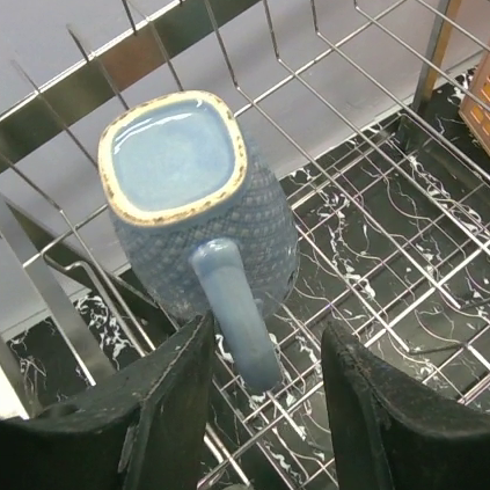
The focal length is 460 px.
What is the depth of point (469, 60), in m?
0.646
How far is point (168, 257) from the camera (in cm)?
13.4
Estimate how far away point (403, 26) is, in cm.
53.3
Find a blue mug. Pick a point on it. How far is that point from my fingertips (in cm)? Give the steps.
Where the fingertips would meet: pixel (265, 326), depth ≈ 14.9 cm
Blue mug: pixel (200, 212), depth ≈ 12.8 cm
Ahead = object depth − fingertip depth = 12.8 − 14.9 = -2.1 cm
Right of the fingertips ≈ -1.8 cm
Down from the fingertips ≈ -3.5 cm
Straight-line distance = √(ahead² + right² + down²) = √((-2.1)² + (-1.8)² + (-3.5)²) = 4.5 cm
